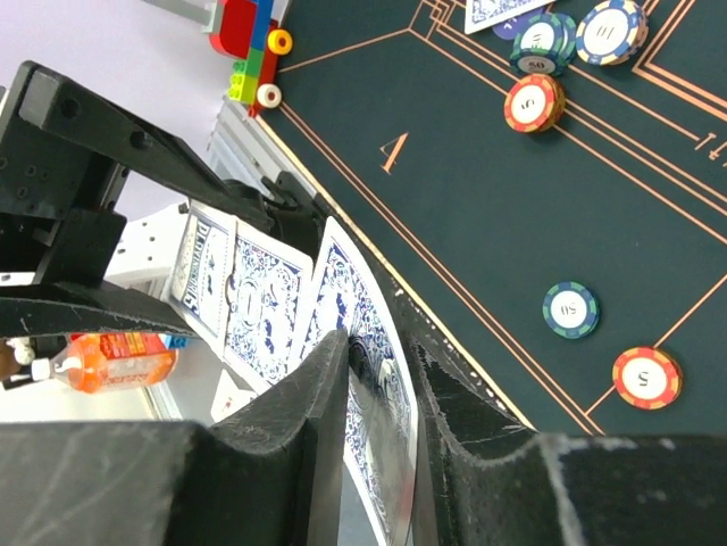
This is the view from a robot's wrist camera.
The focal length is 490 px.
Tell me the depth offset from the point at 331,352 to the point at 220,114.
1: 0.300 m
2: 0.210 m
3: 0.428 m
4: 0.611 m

4

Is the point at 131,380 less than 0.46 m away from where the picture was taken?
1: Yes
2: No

2

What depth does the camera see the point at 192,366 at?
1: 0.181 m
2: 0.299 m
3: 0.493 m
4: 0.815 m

4

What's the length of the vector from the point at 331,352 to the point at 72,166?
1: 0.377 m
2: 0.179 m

2

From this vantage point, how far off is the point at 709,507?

0.030 m

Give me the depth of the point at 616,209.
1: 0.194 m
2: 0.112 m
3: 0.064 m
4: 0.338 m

4

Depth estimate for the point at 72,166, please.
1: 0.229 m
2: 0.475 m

1

